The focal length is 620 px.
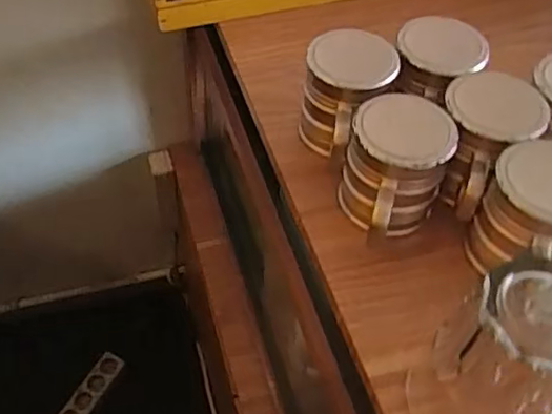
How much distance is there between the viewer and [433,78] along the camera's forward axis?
0.509 meters

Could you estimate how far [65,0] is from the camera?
867 mm

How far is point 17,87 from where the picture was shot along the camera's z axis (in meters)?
0.965

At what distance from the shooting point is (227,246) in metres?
1.010

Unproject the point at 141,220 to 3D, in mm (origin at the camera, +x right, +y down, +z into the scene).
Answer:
(-282, 27, 1284)

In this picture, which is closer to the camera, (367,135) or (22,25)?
(367,135)

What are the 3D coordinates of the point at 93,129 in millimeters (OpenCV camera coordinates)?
(-321, -135, 1060)

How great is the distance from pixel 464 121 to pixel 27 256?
102.2cm

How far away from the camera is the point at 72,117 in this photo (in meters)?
1.031

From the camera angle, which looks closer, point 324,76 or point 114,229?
point 324,76

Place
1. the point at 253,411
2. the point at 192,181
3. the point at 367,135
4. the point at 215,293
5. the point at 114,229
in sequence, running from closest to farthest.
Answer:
the point at 367,135
the point at 253,411
the point at 215,293
the point at 192,181
the point at 114,229

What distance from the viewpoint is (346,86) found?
487 millimetres

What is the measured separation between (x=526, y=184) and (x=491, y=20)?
31.4cm

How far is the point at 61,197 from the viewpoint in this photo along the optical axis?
121.2 cm

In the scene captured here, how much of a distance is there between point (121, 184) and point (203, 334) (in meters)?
0.392

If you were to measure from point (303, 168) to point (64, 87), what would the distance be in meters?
0.601

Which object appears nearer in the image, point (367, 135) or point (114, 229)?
point (367, 135)

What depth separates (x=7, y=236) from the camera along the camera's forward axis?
3.979 feet

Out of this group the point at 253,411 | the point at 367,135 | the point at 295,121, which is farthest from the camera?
the point at 253,411

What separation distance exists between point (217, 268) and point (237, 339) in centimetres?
12.0

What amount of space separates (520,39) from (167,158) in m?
0.647

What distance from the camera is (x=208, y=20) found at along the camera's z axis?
65.3cm

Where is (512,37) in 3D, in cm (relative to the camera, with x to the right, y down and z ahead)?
(24.7, -18.0, 67.3)
